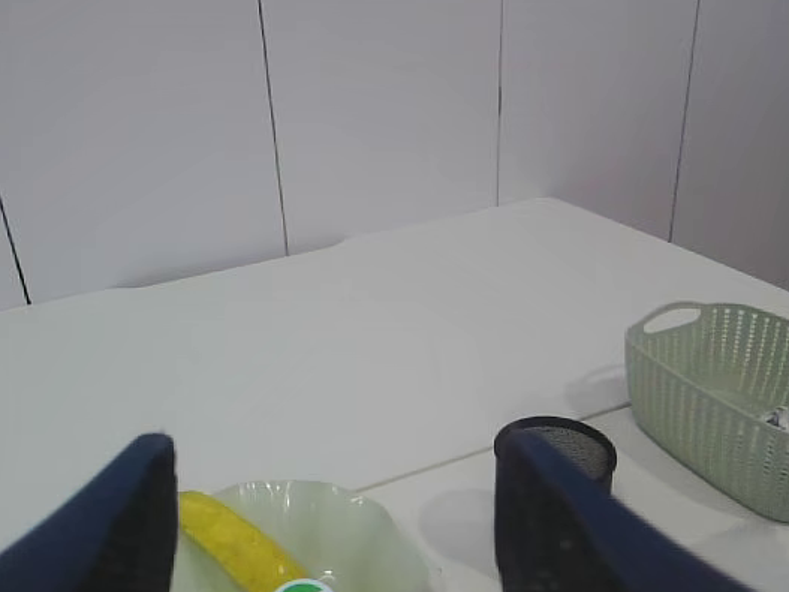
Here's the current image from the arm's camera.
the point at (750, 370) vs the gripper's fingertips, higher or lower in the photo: Higher.
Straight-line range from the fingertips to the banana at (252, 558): 445 millimeters.
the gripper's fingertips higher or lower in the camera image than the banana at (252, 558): Higher.
